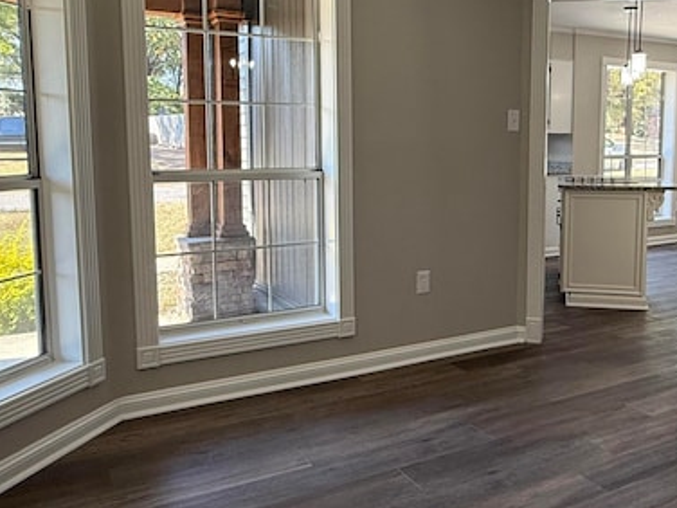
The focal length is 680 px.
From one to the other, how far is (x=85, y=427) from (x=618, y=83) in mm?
6657

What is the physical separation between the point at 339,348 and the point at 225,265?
0.76 m

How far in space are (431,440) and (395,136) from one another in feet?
5.35

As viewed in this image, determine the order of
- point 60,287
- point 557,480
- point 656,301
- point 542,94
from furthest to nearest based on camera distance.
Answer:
point 656,301 → point 542,94 → point 60,287 → point 557,480

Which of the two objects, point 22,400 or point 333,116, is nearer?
point 22,400

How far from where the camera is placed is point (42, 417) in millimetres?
2927

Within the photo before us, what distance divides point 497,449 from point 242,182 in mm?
1797

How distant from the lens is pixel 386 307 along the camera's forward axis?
3851 mm

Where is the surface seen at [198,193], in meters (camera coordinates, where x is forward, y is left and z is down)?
(3.45, 0.67, -0.30)

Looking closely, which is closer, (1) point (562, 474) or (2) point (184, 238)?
(1) point (562, 474)

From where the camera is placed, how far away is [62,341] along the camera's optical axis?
10.2 feet

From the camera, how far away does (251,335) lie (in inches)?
139

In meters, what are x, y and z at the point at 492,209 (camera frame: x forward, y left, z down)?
(4.05, -0.95, -0.27)

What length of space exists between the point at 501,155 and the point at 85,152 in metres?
2.29

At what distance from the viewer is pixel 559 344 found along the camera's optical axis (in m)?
4.22

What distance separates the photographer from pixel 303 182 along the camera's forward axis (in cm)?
367

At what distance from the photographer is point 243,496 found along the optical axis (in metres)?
2.61

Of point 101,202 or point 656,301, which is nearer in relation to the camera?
point 101,202

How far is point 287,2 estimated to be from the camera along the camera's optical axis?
3517 mm

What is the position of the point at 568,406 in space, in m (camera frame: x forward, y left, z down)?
(3.27, -1.13, 0.75)

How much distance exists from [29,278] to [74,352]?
0.37 m

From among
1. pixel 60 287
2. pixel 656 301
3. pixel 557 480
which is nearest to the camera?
pixel 557 480

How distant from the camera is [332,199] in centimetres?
363
